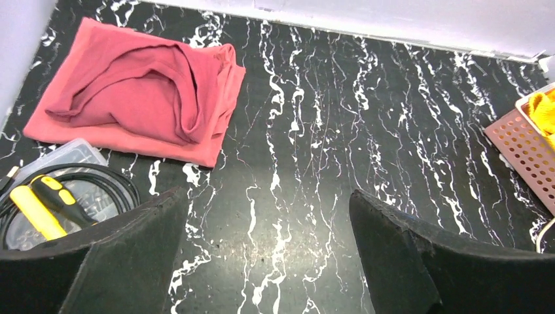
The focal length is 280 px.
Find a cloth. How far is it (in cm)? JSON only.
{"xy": [141, 93], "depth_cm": 40.2}
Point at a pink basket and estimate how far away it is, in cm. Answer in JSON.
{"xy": [513, 133], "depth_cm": 53.0}
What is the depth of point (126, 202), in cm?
33.0
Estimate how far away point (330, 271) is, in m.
0.399
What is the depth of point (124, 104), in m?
0.382
